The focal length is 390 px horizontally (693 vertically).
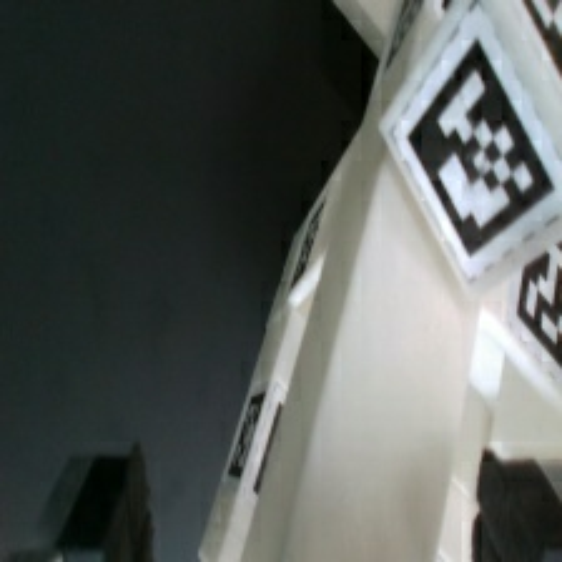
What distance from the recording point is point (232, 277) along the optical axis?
19.7cm

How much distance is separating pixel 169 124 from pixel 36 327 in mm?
90

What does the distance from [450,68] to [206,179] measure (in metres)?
0.128

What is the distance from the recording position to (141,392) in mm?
204

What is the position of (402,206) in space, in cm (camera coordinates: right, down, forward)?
(3.0, -1.0, 10.1)

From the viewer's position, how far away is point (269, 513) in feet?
0.327

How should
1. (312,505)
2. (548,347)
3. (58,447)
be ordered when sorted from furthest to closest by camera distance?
(58,447), (548,347), (312,505)

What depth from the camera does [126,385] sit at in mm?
204

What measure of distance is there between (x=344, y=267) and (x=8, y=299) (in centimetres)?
18.0

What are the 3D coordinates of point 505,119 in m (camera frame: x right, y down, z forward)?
(0.046, -0.018, 0.083)

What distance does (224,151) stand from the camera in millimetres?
189

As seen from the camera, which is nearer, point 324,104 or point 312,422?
point 312,422

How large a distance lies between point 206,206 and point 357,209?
4.04 inches

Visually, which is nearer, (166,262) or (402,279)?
(402,279)

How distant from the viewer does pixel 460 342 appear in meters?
0.102

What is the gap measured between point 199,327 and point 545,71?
0.521 feet

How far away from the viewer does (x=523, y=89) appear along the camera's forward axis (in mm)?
79

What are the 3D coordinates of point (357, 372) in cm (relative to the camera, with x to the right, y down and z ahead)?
(1.7, 1.3, 9.4)

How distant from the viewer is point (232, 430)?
0.207m

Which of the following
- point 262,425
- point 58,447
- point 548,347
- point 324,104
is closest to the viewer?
point 548,347

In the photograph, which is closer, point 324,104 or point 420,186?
point 420,186

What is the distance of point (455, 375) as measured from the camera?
10.1cm

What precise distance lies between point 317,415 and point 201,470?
13.5cm
